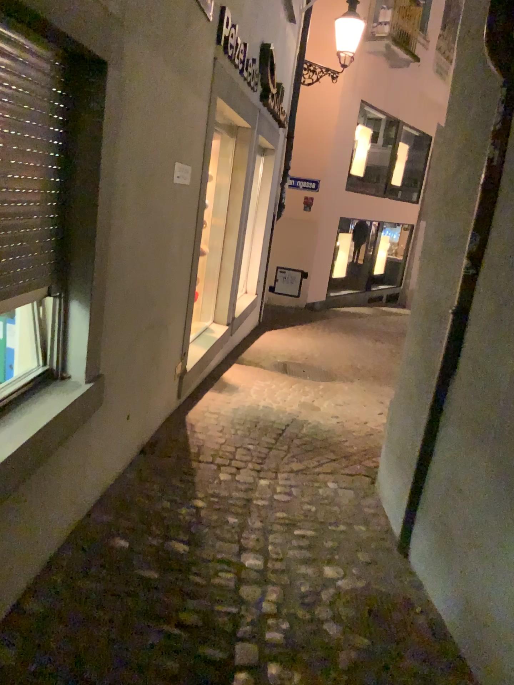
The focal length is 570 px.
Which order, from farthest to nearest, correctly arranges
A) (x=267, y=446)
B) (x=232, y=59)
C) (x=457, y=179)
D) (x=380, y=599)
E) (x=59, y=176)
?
(x=232, y=59) → (x=267, y=446) → (x=457, y=179) → (x=380, y=599) → (x=59, y=176)

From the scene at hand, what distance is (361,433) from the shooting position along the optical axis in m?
4.17

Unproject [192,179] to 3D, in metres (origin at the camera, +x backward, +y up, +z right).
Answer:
(-3.43, 0.94, -0.38)

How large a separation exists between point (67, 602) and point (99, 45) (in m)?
1.84

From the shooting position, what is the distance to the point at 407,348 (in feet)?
9.23

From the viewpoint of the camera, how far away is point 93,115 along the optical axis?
1.93m

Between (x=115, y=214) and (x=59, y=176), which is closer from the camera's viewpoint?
(x=59, y=176)

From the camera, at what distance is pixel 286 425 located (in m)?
4.16

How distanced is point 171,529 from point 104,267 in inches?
46.7

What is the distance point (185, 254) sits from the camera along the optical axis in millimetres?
3518

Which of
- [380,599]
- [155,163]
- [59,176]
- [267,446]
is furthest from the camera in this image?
[267,446]

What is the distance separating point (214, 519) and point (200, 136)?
2.19m

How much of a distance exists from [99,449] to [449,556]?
1.49 meters

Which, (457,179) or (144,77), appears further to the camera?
(457,179)

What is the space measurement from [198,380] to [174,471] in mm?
1656

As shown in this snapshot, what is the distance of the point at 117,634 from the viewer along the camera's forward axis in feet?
6.00

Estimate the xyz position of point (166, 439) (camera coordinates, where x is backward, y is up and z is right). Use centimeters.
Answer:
(-355, -65, -56)

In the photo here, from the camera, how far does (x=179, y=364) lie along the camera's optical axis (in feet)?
12.6

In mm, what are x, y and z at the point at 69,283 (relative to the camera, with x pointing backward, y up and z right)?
(-2090, 189, -687)

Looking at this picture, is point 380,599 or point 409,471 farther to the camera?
point 409,471

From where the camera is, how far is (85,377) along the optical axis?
2211mm

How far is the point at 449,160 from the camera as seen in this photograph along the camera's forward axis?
254 centimetres

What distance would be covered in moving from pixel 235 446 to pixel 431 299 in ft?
5.27
